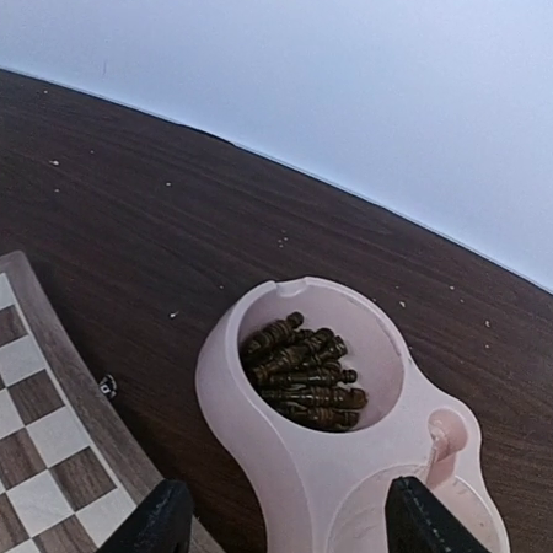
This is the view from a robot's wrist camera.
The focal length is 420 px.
Q1. how far r the fingers from the pink double bowl seen at (321, 483)
Answer in a sentence.
A1. The gap from the gripper tips to the pink double bowl seen at (321, 483) is around 13.6 centimetres.

